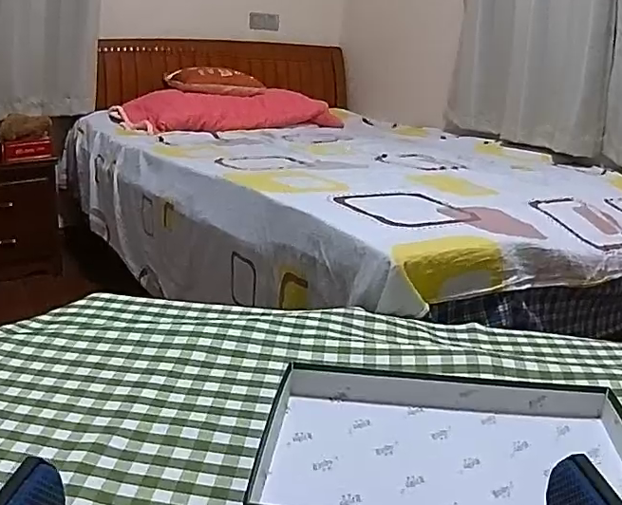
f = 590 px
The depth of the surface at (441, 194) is 1.2 m.
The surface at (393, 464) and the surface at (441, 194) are 0.9 m apart.
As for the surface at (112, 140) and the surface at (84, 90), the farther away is the surface at (84, 90).
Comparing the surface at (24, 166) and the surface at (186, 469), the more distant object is the surface at (24, 166).
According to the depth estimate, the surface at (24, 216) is 2.1 m from the camera.
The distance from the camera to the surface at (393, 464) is 0.5 m.
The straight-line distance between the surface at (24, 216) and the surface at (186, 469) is 2.0 m.
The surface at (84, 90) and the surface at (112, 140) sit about 0.6 m from each other.
